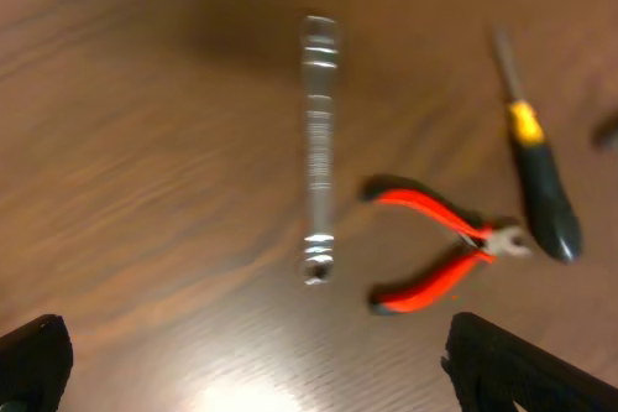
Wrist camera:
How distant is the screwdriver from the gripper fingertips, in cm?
24.3 cm
